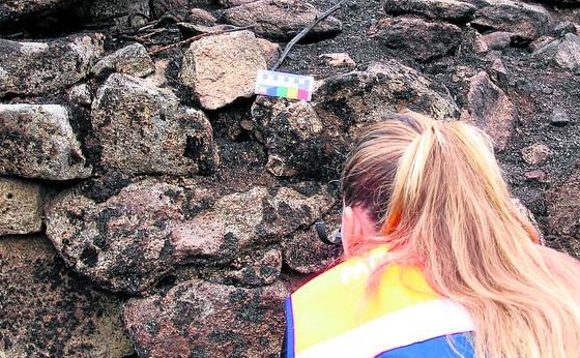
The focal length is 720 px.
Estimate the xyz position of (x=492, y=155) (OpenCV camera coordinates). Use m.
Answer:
(0.50, -0.06, 1.80)

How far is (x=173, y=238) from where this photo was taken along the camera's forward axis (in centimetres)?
332

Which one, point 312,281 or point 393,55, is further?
point 393,55

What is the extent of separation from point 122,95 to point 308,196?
3.27 feet

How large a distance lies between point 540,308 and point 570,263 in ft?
0.81

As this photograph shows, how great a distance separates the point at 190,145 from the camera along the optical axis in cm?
342

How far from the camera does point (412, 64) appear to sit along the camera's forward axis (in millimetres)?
4146

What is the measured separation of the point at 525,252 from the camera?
66.3 inches

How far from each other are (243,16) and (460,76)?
4.33 feet

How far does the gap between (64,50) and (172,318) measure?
1414 millimetres

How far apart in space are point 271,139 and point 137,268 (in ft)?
2.92

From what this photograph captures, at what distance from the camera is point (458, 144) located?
1738 mm

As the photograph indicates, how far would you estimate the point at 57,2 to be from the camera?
3.74 metres

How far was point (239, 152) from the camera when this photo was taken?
3.63m

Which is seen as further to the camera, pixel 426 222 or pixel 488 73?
pixel 488 73

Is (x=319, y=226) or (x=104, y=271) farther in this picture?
(x=104, y=271)

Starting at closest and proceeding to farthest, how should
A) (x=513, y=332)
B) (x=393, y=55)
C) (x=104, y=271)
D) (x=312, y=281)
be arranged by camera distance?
1. (x=513, y=332)
2. (x=312, y=281)
3. (x=104, y=271)
4. (x=393, y=55)

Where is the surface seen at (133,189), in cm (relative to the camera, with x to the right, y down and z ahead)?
(-73, 5, 337)

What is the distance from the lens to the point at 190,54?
3699 millimetres

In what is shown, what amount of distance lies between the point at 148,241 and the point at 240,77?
96 centimetres

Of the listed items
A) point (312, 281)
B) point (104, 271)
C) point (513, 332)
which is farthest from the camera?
point (104, 271)

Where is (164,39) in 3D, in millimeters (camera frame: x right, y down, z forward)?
(-703, -778, 4055)

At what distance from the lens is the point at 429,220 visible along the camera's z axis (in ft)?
5.54
